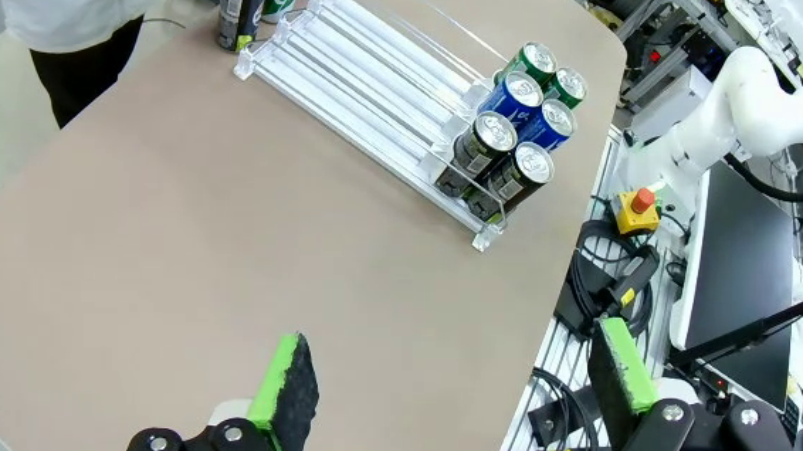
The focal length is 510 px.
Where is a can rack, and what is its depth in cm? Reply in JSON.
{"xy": [345, 57], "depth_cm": 67.2}
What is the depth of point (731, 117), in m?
0.804
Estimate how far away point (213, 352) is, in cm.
44.4
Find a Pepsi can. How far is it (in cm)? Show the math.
Position in the image: (515, 97)
Endpoints: (496, 87), (534, 114)
Size in pixels = √((534 - 496)² + (114 - 87)²) = 47 px
Actual size ≈ 5.4 cm
Depth = focal length · actual size / size in pixels = 510 · 5.4 / 47 = 58.6 cm
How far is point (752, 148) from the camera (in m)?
0.751
